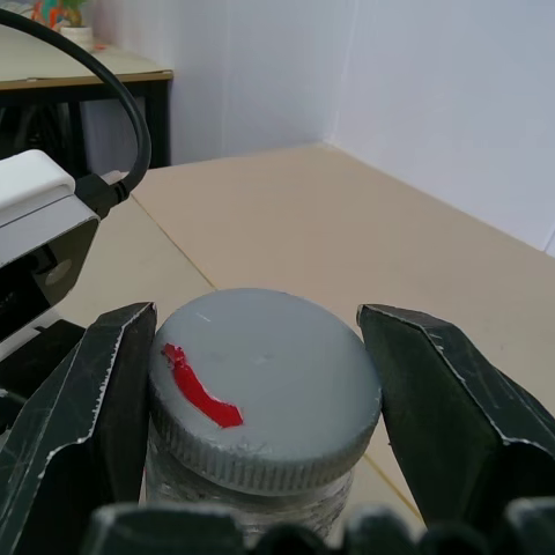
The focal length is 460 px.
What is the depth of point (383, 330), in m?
0.090
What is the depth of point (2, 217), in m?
0.111
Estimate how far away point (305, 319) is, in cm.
10.3
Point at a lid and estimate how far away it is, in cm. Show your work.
Pixel: (265, 389)
Opposite edges: (150, 391), (379, 391)
Size in the image = 379 - 150 = 229 px
Physical size ≈ 4.3 cm
Depth = focal length × physical size / size in the image = 460 × 4.3 / 229 = 8.6 cm
